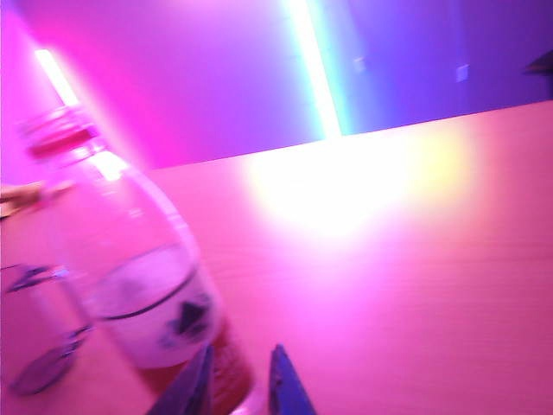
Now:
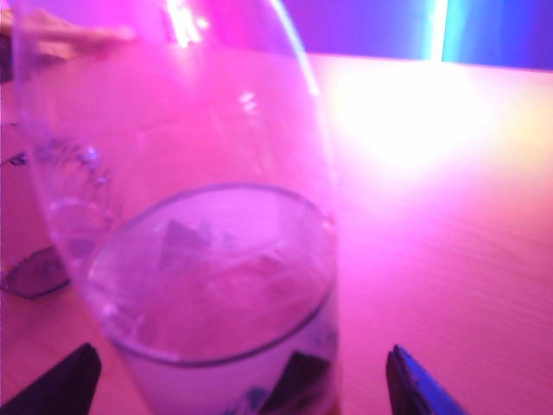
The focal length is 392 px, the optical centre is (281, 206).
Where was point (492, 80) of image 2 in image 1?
[351, 148]
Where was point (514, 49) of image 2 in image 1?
[393, 113]
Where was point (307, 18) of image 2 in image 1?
[222, 129]
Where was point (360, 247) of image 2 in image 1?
[271, 283]
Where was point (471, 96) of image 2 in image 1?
[338, 163]
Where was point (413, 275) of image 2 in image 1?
[305, 289]
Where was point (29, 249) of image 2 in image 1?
[33, 350]
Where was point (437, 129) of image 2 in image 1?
[316, 192]
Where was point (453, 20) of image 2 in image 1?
[338, 103]
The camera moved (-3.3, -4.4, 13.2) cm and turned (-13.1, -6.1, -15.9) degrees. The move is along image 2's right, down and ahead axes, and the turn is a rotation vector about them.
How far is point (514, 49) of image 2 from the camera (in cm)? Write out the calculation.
Match in image 1: (393, 113)
Lens distortion: small
Without the rotation = (393, 113) rotated by (13.1, 6.1, 15.9) degrees = (488, 52)
Parallax in x = 488 − 514 = -26 px
Pixels from centre = 488 − 281 = 207 px
Depth = (focal length × move right − pixels from centre × move ahead) ÷ parallax = (392 × (-3.3) − 207 × 13.2) ÷ (-26) = (-1293.6 − 2732.4) ÷ (-26) = -4026 ÷ (-26) = 154.8 cm
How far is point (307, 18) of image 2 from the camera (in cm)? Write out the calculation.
Match in image 1: (222, 129)
Lens distortion: small
Without the rotation = (222, 129) rotated by (13.1, 6.1, 15.9) degrees = (299, 23)
Parallax in x = 299 − 307 = -8 px, too small to triangulate
Depth ≈ 193.9 cm
